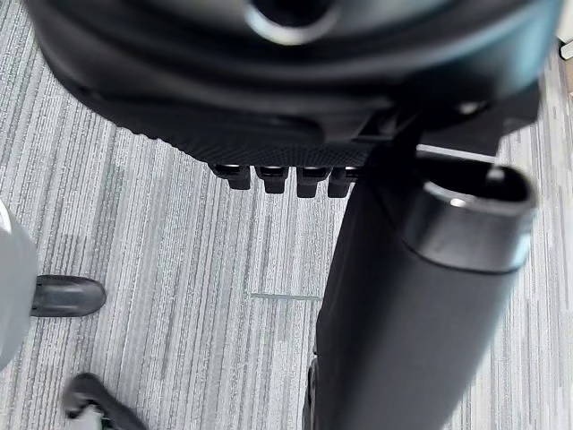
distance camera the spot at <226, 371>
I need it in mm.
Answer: 581 millimetres
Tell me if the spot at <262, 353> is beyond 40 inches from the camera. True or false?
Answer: False
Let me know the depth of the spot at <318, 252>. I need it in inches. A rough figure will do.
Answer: 27 inches
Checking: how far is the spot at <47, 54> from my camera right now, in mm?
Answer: 43 millimetres
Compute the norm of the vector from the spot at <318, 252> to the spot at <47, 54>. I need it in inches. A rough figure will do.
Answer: 26 inches
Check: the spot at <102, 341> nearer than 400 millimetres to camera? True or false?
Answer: False
